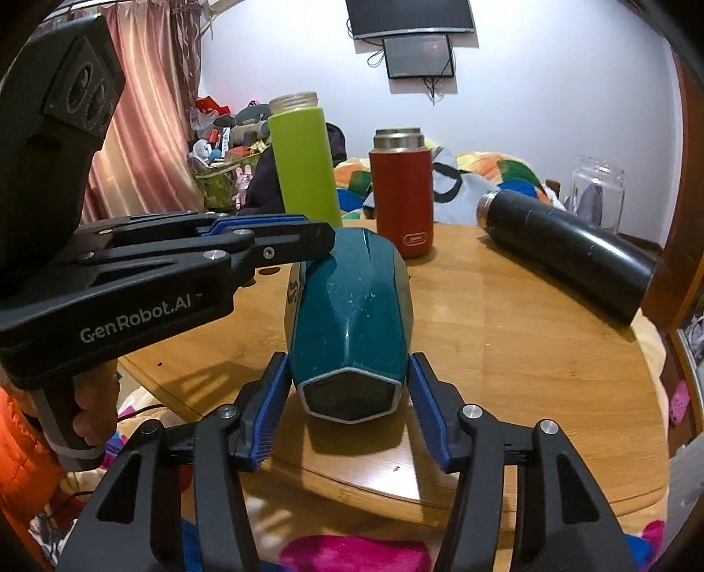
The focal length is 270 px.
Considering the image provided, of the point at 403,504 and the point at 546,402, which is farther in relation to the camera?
the point at 546,402

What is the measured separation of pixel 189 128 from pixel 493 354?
2.394 meters

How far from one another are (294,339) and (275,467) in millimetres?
72

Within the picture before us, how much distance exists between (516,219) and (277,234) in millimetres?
234

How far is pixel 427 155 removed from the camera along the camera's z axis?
0.217 meters

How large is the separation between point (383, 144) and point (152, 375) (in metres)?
0.284

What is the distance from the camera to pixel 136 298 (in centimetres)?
5.2

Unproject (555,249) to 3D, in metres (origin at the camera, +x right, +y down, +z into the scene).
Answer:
(0.189, -0.039, 0.190)

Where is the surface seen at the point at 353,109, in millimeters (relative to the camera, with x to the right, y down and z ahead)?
(50, -1212, 1511)

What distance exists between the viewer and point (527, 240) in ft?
0.715

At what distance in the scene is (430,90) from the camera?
1.268 meters

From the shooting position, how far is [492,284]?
0.215 meters

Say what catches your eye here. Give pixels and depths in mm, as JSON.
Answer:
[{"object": "round wooden table", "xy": [505, 334], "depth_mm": 166}, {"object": "teal faceted cup", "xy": [352, 317], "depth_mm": 102}]

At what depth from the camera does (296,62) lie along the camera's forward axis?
1.362 meters

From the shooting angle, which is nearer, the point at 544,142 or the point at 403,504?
the point at 403,504

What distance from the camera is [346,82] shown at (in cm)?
139.3

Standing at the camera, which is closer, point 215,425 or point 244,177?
point 215,425

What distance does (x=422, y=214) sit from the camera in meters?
0.244
